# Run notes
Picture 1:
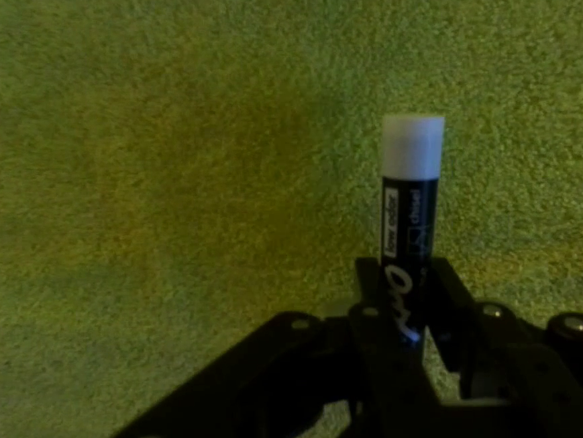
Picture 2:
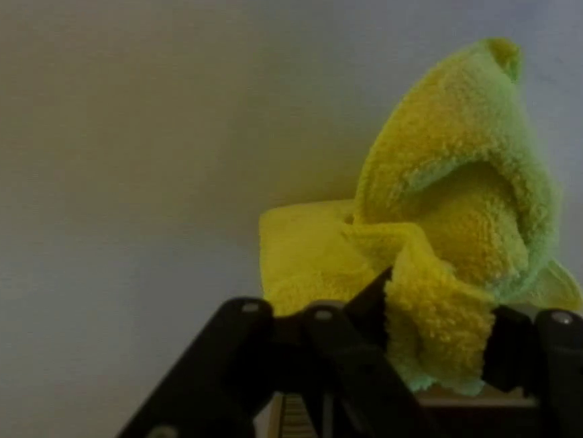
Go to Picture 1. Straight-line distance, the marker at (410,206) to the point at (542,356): 6.2 cm.
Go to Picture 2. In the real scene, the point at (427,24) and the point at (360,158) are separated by 8.2 cm, point to point.
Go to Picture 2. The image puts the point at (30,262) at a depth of 37.2 cm.
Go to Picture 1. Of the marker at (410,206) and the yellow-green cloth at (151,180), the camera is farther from the yellow-green cloth.
